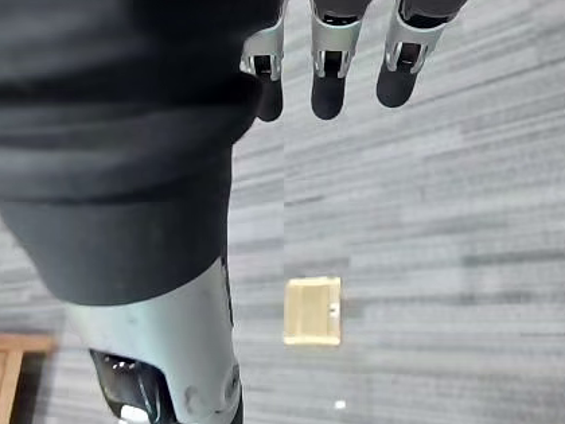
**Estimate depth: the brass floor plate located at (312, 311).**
71.9 centimetres.

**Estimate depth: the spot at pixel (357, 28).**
13.9 centimetres.

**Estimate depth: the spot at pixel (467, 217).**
60.5 centimetres.

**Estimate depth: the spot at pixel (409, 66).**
15.3 centimetres.

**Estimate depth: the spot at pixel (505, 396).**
52.9 centimetres.

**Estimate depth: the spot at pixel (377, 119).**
73.8 centimetres.

